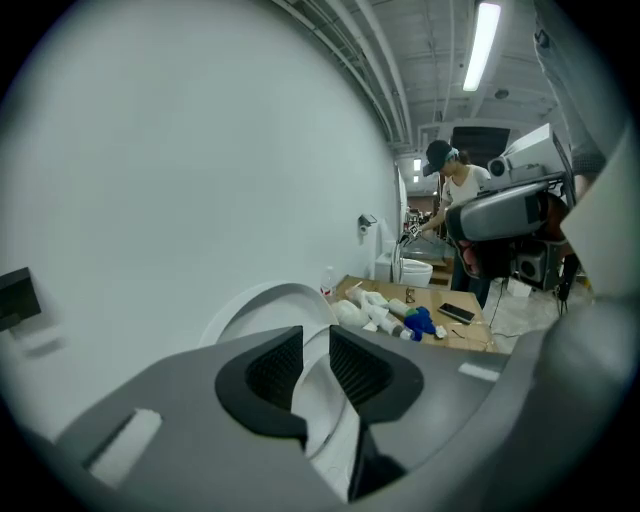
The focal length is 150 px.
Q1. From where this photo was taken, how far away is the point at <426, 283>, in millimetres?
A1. It's roughly 1426 millimetres from the lens.

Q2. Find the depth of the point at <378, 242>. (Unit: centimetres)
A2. Depth: 165.4 centimetres.

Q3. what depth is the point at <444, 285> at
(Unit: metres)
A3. Close to 1.723 metres.

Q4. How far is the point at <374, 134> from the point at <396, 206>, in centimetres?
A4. 172.8 centimetres or so.

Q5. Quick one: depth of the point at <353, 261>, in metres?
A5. 1.139 metres.

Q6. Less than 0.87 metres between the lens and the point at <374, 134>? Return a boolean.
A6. False

